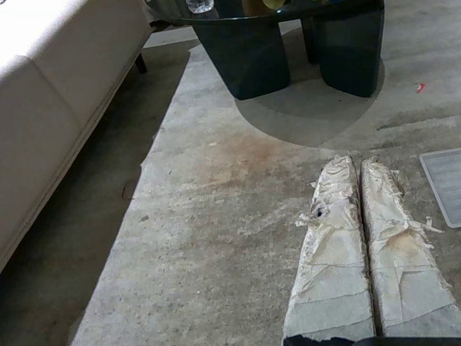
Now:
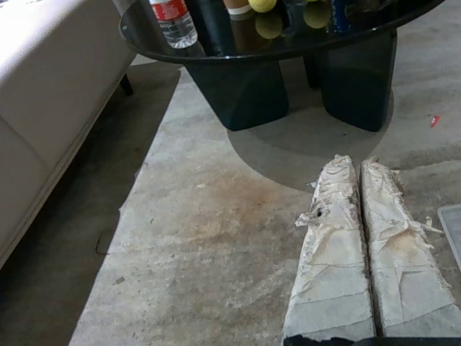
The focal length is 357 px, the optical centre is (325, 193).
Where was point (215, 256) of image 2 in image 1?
[227, 198]
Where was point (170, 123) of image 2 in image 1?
[182, 95]
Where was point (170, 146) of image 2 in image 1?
[183, 114]
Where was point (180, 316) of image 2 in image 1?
[198, 242]
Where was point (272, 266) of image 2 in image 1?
[276, 203]
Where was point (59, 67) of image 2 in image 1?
[88, 38]
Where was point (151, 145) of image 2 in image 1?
[166, 113]
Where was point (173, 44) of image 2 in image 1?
[193, 9]
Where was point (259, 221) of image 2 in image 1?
[265, 170]
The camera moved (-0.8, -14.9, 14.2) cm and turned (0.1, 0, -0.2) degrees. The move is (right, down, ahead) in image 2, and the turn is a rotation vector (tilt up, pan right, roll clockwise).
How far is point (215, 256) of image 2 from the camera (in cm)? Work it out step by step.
Same point in image 1: (227, 198)
Lens distortion: small
Without the rotation = (227, 198) rotated by (-0.1, 0, 0.2) degrees = (227, 198)
Parallax in y = 198 − 256 = -58 px
Pixels from centre = 198 − 193 = 5 px
Depth = (focal length × move down − pixels from centre × move ahead) / parallax = (357 × (-14.9) − 5 × 14.2) / (-58) = (-5319.3 − 71) / (-58) = -5390.3 / (-58) = 92.9 cm
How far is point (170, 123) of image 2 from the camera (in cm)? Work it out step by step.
Same point in image 1: (182, 95)
Lens distortion: small
Without the rotation = (182, 95) rotated by (-0.1, 0, 0.2) degrees = (182, 95)
Parallax in y = 95 − 123 = -28 px
Pixels from centre = 95 − 193 = -98 px
Depth = (focal length × move down − pixels from centre × move ahead) / parallax = (357 × (-14.9) − (-98) × 14.2) / (-28) = (-5319.3 − (-1391.6)) / (-28) = -3927.7 / (-28) = 140.3 cm
